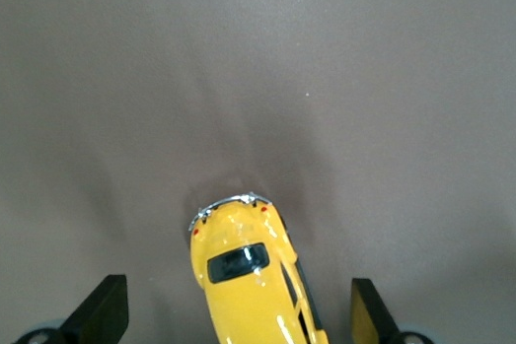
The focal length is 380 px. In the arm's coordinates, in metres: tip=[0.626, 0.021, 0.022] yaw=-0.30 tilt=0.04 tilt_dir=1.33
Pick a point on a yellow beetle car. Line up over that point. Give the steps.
Yellow beetle car: at (244, 259)
Spot straight below the gripper: (242, 286)
Offset right in the image ≈ 0.001 m
Offset up in the image ≈ 0.014 m
Image right, in the arm's axes = (cos(yaw), sin(yaw)) = (cos(-0.30), sin(-0.30)) = (0.955, -0.296)
Image up, in the arm's axes = (-sin(yaw), cos(yaw)) = (0.296, 0.955)
Move = offset right × image right + offset up × image up = 0.001 × (0.955, -0.296) + 0.014 × (0.296, 0.955) = (0.005, 0.013) m
Target = tip + move = (0.626, 0.021) + (0.005, 0.013) = (0.631, 0.034) m
Distance to move = √(0.005² + 0.013²) = 0.014 m
Lined up before the move (within 0.02 m)? 0.014 < 0.02, so yes
